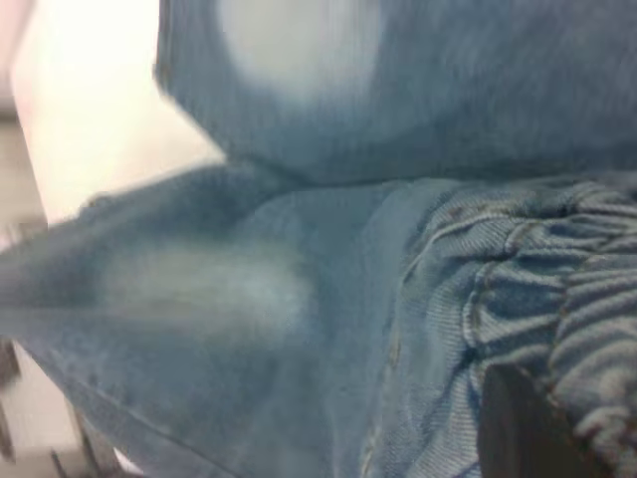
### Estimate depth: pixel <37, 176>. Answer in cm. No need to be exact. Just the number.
82

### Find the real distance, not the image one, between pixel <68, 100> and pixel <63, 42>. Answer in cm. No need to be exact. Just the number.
6

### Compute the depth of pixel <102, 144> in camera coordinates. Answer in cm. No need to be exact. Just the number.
63

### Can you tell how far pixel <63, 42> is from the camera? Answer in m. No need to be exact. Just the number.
0.65

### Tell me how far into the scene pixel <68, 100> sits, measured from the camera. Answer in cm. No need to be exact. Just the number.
68

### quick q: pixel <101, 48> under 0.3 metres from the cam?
no

